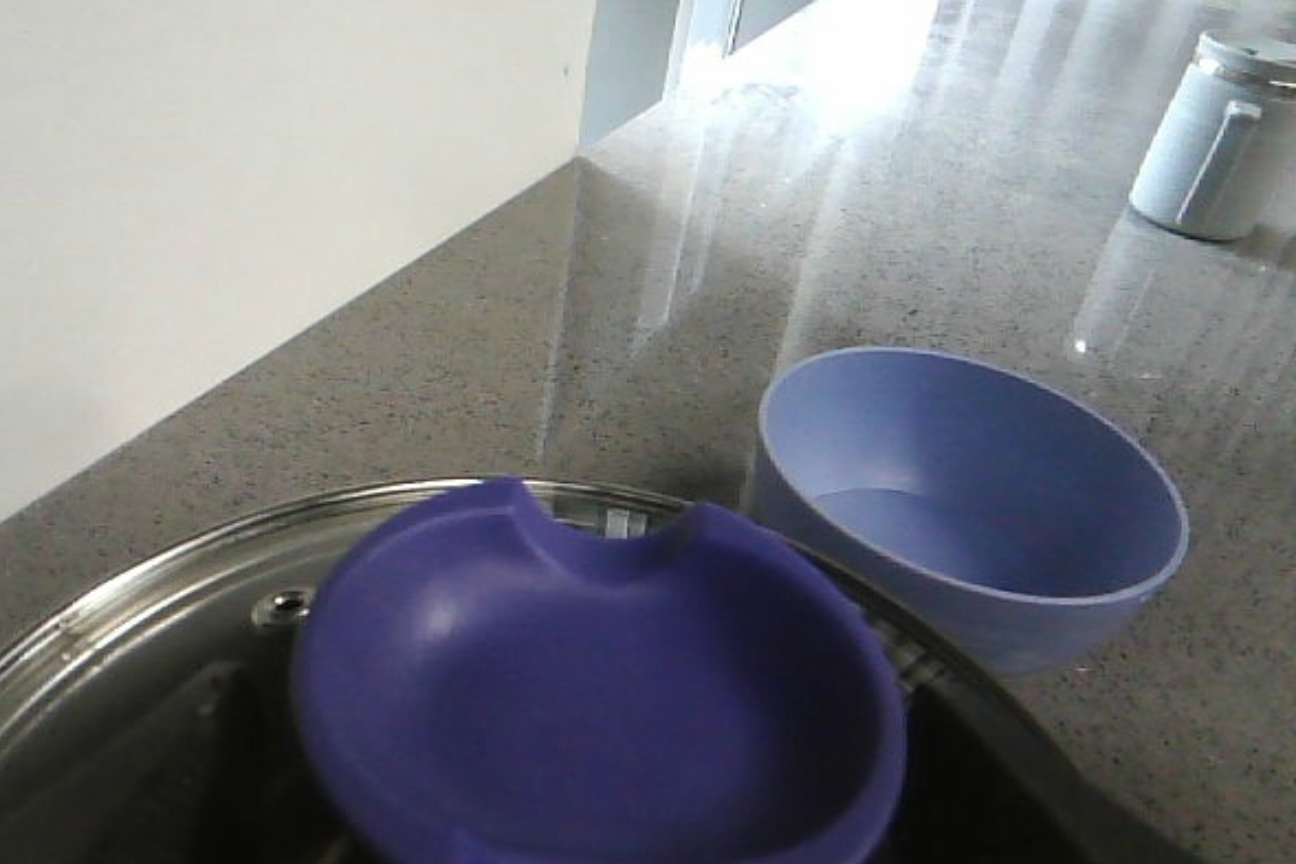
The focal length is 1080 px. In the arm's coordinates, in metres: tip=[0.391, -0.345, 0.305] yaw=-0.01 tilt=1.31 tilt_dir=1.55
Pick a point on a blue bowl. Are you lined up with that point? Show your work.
Blue bowl: at (936, 471)
Going straight down, the gripper lands at: (589, 752)
Error right in the image ~ 0.163 m
Error up in the image ~ 0.292 m
Image right, in the arm's axes = (cos(yaw), sin(yaw)) = (cos(-0.01), sin(-0.01)) = (1.000, -0.010)
Image up, in the arm's axes = (-sin(yaw), cos(yaw)) = (0.010, 1.000)
Move = error right * image right + error up * image up = 0.163 * (1.000, -0.010) + 0.292 * (0.010, 1.000) = (0.166, 0.290) m
Target = tip + move = (0.391, -0.345) + (0.166, 0.290) = (0.557, -0.055) m
Distance to move = sqrt(0.166**2 + 0.290**2) = 0.334 m
Lined up (within 0.02 m)? 0.334 >= 0.02, so no
